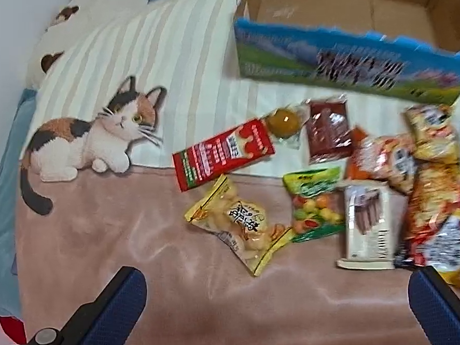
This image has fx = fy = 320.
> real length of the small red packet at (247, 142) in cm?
13.8
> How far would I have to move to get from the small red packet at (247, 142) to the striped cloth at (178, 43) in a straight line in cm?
22.0
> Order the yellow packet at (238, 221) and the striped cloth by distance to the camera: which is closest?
yellow packet
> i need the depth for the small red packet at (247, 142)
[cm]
41.7
